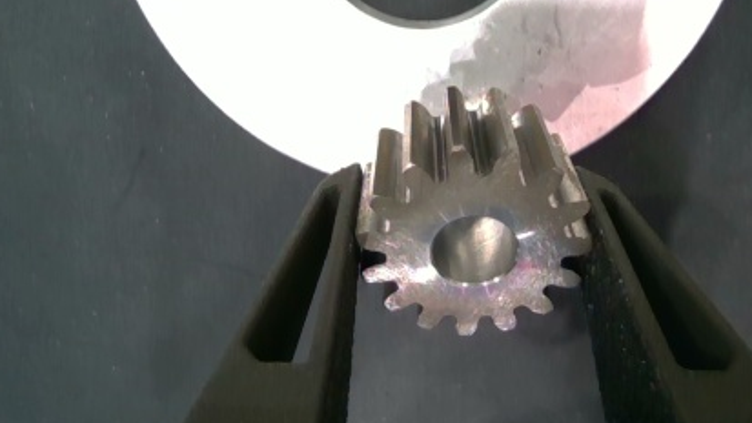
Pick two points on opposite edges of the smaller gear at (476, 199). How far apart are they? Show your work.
Physical span ≈ 4.8 cm
Opposite edges: (466, 334), (485, 95)
Apparent span = sqrt((485 - 466)^2 + (334 - 95)^2) = 240 px
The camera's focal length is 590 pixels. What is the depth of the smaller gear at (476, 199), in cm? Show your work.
Distance = focal length * physical span / apparent span = 590 * 4.8 / 240 = 11.8 cm
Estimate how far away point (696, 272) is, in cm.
18.1
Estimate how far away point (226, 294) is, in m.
0.194
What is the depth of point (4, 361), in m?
0.217
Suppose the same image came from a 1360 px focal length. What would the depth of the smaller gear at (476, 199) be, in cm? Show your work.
Distance = focal length * physical span / apparent span = 1360 * 4.8 / 240 = 27.2 cm
